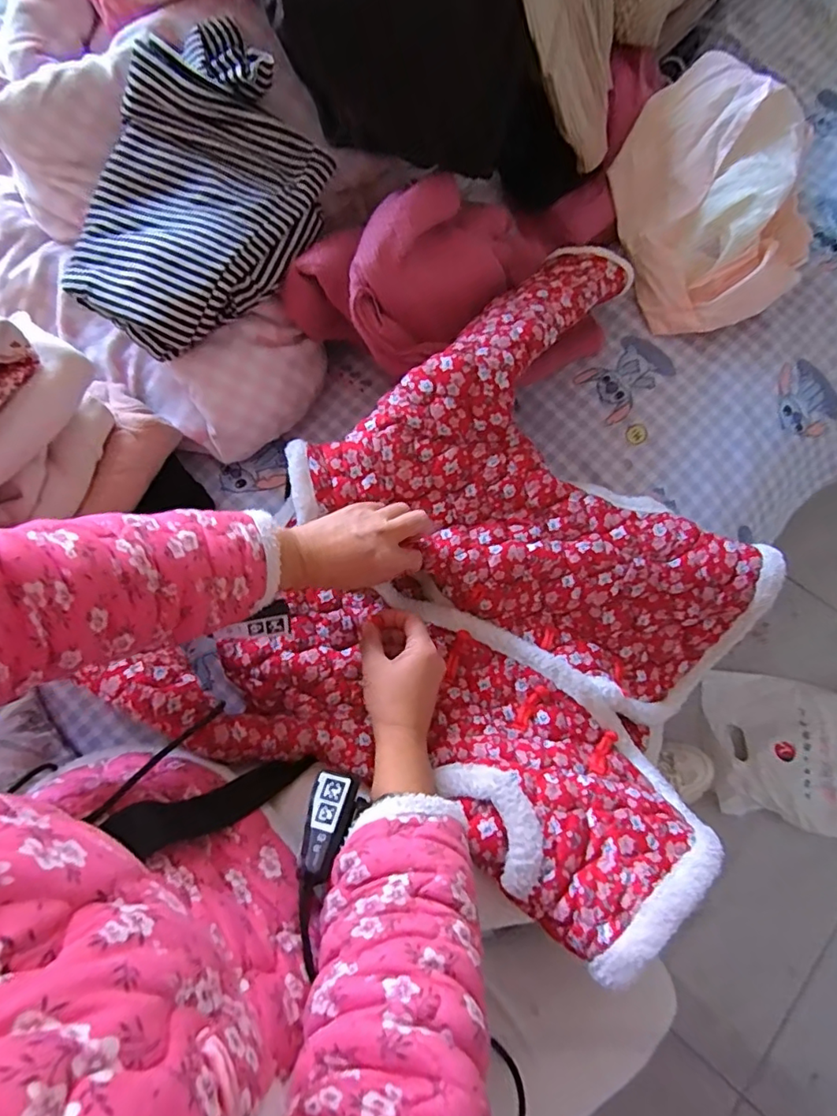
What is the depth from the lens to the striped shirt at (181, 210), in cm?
56.4
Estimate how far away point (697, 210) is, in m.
0.61
